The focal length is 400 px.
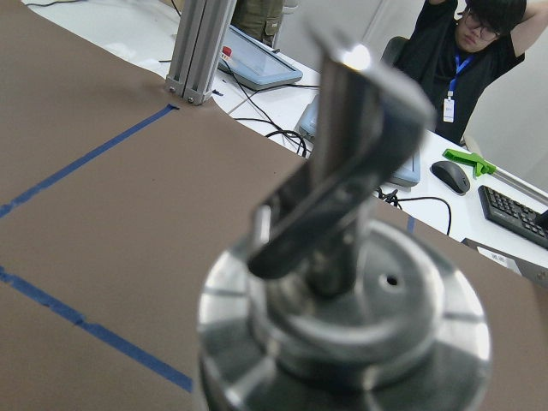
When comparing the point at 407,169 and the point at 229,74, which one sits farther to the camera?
the point at 229,74

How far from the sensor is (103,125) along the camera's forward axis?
50.7cm

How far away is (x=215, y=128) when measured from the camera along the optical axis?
59.7 centimetres

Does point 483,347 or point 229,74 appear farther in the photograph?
point 229,74

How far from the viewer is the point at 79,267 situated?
35.1cm

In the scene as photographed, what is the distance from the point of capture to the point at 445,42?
156.4 cm

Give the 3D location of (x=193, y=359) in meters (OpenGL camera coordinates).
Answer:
(-0.068, -0.129, -0.330)

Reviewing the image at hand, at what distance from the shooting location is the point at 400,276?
147 mm

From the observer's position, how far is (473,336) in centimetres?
13.4

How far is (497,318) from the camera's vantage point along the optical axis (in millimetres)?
513

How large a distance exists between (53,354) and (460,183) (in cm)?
94.2

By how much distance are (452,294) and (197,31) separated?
516mm

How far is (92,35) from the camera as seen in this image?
0.90 m

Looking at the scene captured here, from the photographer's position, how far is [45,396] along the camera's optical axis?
0.891 feet

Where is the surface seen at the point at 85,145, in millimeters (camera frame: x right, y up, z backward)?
(-225, 70, -469)

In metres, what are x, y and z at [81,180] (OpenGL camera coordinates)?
(-0.208, 0.026, -0.426)

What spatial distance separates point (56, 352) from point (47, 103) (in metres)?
0.34

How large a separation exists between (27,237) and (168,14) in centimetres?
100.4

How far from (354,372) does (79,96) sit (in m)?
0.54

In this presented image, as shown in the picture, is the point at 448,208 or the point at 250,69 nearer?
the point at 448,208

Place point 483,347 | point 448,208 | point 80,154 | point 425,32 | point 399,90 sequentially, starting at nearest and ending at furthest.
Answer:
point 399,90 → point 483,347 → point 80,154 → point 448,208 → point 425,32

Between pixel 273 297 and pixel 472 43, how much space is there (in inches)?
67.09

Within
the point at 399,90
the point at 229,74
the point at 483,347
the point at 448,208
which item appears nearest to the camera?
the point at 399,90
